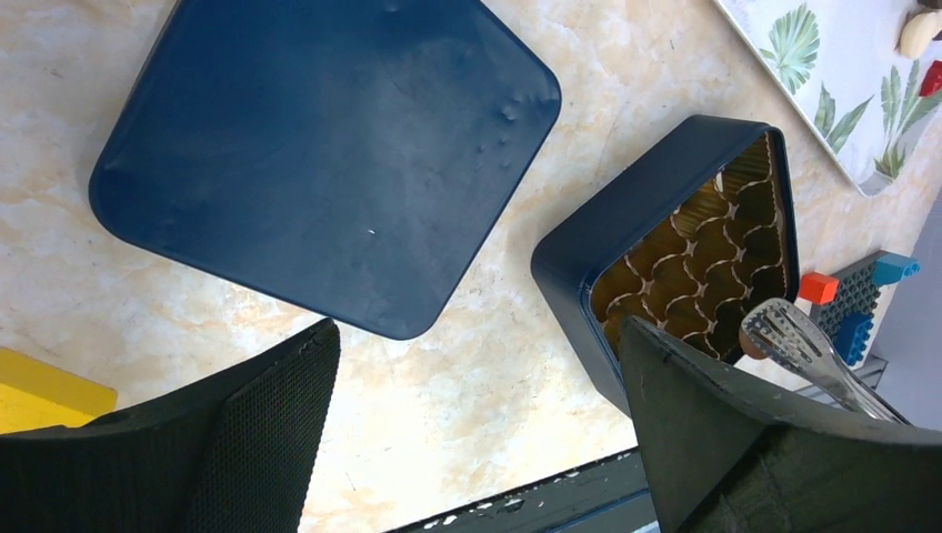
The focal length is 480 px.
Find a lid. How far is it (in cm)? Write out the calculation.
Location: (334, 122)
Endpoints: (147, 64), (509, 198)
Apparent size = sqrt((509 - 147)^2 + (198 - 64)^2) = 386 px
Actual size: about 18.8 cm
Depth = focal length * actual size / apparent size = 480 * 18.8 / 386 = 23.4 cm
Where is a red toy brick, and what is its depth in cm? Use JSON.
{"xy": [819, 285], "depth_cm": 50.3}
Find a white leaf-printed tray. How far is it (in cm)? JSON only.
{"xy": [822, 41], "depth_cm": 38.3}
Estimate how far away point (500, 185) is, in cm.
29.0
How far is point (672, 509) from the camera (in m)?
0.11
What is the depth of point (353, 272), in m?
0.27
